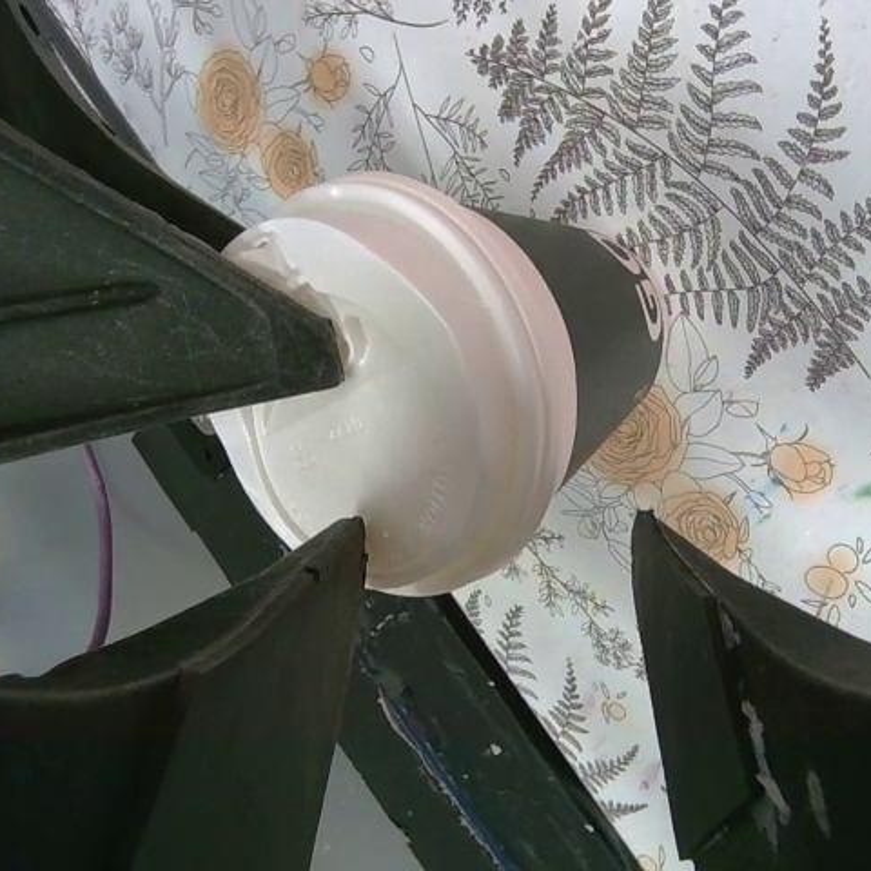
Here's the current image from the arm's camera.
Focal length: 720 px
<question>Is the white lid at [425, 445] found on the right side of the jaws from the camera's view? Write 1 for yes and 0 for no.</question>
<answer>0</answer>
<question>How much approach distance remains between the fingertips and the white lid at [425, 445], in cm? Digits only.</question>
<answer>0.7</answer>
